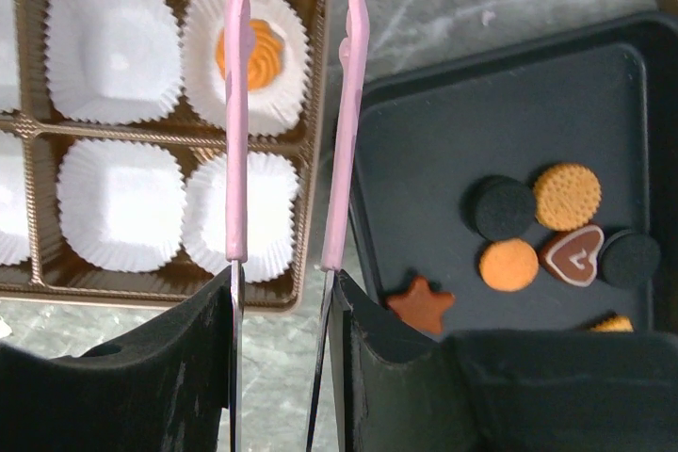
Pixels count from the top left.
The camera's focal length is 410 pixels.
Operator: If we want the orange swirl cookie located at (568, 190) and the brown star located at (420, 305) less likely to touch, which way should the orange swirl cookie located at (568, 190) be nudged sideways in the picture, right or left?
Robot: Right
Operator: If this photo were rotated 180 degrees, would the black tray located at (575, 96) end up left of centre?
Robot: Yes
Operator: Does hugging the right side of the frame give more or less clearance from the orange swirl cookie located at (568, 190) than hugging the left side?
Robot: Less
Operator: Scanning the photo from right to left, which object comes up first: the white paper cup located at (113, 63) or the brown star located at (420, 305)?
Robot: The brown star
